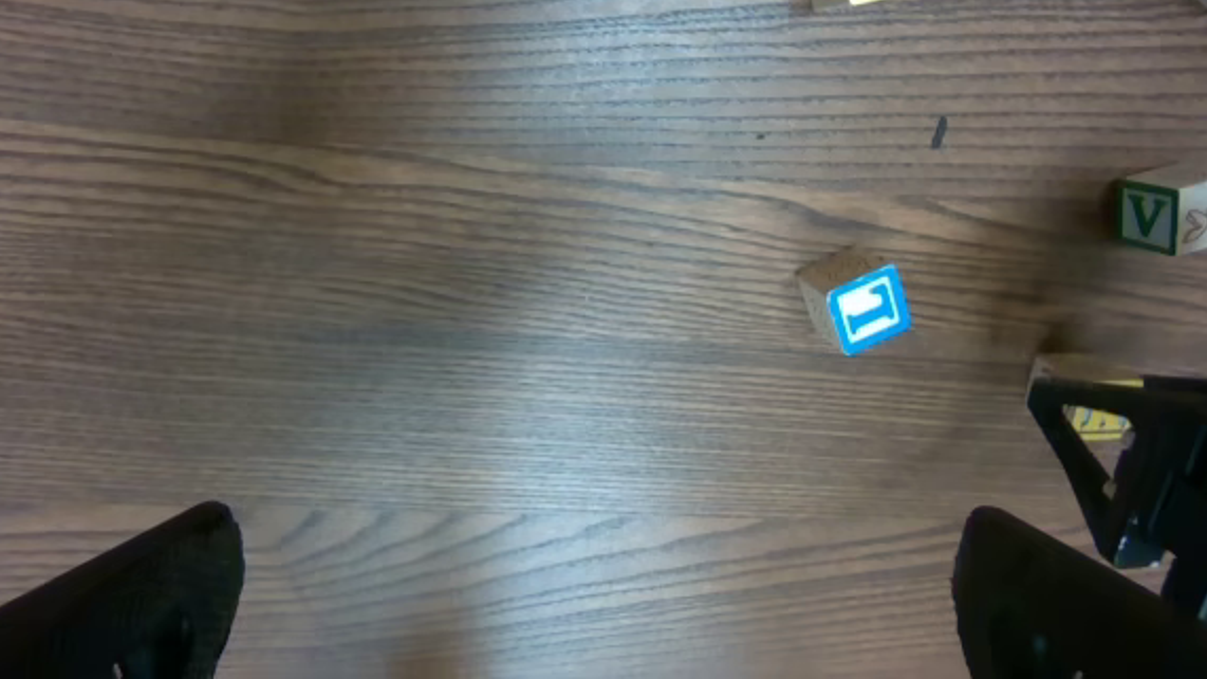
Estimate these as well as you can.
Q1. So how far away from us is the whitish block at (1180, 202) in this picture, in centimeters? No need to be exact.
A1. 28 cm

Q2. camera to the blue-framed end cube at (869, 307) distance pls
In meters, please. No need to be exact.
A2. 0.28 m

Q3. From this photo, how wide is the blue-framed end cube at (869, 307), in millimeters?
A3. 30 mm

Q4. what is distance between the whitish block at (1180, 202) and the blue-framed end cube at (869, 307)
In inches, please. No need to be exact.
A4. 5 in

